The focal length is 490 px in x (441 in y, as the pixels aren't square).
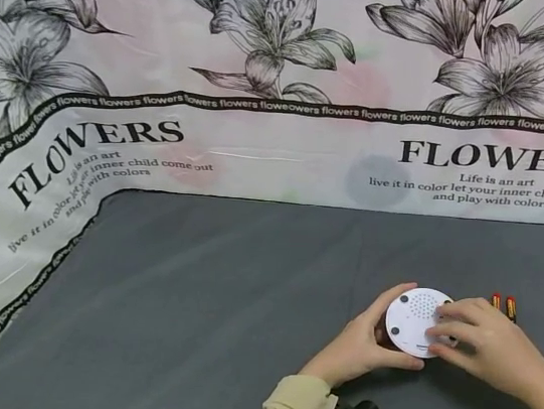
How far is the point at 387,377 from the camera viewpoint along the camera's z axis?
540 millimetres

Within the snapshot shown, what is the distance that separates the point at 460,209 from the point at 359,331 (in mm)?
333

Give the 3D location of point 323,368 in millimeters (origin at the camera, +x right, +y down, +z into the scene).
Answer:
(52, 188, 496)

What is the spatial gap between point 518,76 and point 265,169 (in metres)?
0.40

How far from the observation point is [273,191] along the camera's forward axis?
81.2 cm

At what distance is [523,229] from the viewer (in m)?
0.73

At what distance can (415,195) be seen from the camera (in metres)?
0.75

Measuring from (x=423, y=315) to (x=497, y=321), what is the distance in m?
0.09

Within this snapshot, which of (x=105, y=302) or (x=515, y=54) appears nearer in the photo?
(x=515, y=54)

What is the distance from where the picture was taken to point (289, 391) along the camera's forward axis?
47.8 centimetres

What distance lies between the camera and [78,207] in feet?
2.56

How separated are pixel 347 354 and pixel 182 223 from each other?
1.340 feet

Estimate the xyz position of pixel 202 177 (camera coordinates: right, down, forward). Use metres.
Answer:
(-0.106, -0.046, 0.823)

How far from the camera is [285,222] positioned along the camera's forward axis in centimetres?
81.0

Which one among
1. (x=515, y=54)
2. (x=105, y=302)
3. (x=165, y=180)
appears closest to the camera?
(x=515, y=54)

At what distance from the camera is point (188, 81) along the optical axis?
71.2cm

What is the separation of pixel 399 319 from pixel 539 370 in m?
0.17

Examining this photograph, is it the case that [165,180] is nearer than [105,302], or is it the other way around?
[105,302]

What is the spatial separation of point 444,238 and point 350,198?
0.17 m

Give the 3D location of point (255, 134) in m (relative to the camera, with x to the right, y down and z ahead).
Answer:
(-0.022, -0.112, 0.746)

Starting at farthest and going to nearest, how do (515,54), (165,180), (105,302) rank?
(165,180) → (105,302) → (515,54)

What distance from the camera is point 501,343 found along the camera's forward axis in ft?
1.41
